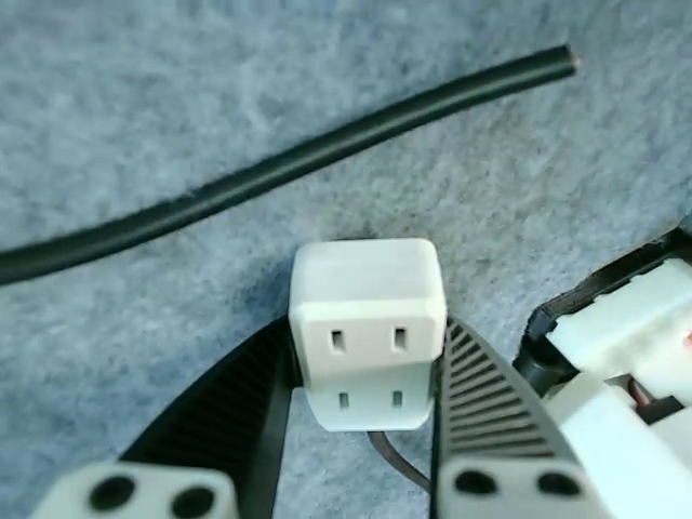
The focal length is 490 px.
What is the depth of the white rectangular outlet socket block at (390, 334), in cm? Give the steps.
Physical span: about 3.2 cm
Endpoints: (293, 334), (443, 334)
Span in pixels = 443 - 293 = 150 px
Depth = focal length * physical span / span in pixels = 490 * 3.2 / 150 = 10.5 cm
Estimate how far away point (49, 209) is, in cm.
8.9
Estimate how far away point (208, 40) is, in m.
0.081
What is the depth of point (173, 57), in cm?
8.1
